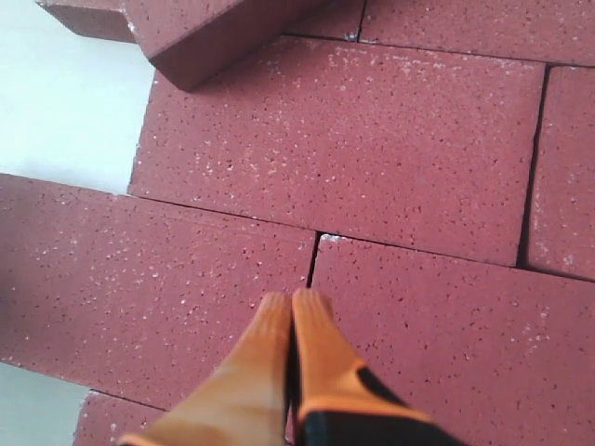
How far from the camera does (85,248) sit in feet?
0.976

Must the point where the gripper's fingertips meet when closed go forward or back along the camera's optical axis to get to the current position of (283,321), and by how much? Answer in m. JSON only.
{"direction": "back", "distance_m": 0.023}

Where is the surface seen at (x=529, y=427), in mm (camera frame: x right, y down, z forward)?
(120, 116, 238)

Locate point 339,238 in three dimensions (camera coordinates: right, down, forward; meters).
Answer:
(0.026, 0.021, 0.269)

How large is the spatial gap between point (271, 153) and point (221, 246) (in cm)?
6.5

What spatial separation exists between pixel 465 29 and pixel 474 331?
17.4 cm

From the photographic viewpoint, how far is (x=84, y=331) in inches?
11.40

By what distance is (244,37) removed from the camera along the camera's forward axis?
277mm

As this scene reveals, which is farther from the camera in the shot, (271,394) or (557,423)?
(557,423)

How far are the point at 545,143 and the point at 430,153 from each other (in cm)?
6.1

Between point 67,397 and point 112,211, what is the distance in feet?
0.483

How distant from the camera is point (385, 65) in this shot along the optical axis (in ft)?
0.914

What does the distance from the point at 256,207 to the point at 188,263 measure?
55mm

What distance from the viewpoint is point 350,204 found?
0.890 ft

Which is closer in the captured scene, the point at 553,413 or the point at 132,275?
the point at 553,413

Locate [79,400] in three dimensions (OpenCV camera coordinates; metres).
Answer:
(-0.156, 0.142, 0.332)

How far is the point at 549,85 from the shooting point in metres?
0.260

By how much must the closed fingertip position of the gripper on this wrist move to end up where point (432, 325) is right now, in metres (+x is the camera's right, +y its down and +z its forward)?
(0.076, 0.035, 0.133)

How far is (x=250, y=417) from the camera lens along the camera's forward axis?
0.212 feet

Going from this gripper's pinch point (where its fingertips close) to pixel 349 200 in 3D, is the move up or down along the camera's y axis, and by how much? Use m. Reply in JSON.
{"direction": "up", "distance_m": 0.034}

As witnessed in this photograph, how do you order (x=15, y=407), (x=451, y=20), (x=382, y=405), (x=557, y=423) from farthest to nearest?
(x=15, y=407)
(x=451, y=20)
(x=557, y=423)
(x=382, y=405)

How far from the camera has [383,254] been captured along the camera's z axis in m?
0.263

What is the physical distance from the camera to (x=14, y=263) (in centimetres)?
30.5

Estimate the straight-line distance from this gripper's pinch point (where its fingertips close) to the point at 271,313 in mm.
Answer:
22

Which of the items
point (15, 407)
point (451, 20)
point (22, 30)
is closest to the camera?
point (451, 20)

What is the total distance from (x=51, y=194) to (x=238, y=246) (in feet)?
0.441

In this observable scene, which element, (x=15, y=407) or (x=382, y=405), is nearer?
(x=382, y=405)
